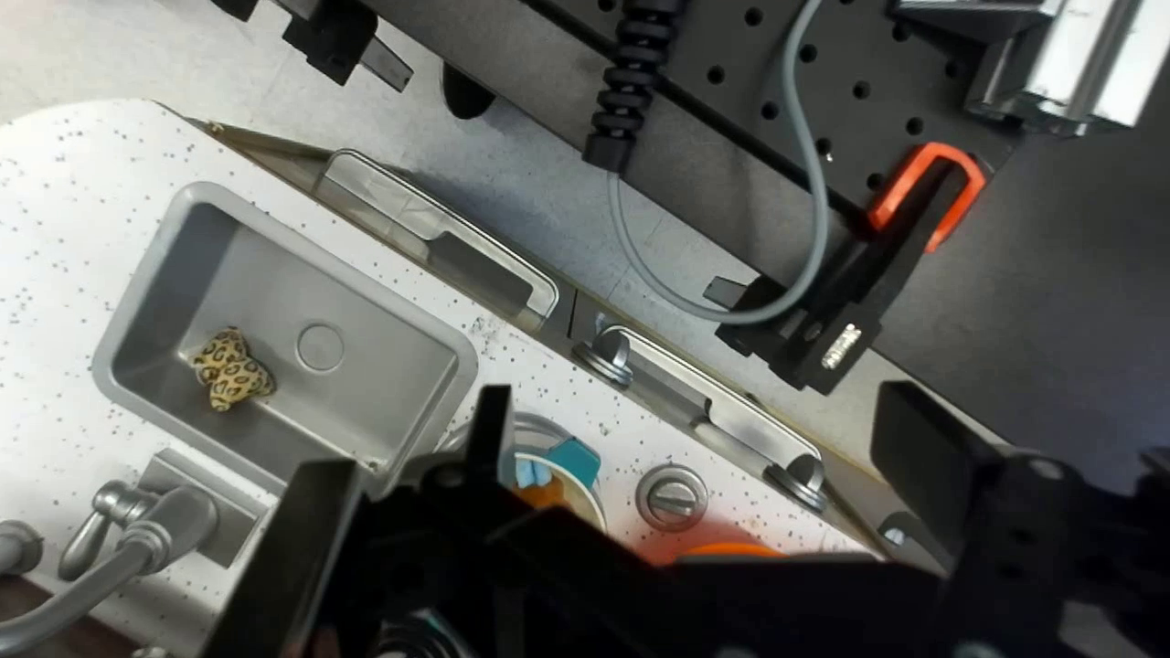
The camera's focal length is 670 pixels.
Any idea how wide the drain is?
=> Approximately 1.6 inches.
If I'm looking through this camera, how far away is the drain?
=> Approximately 22.5 inches.
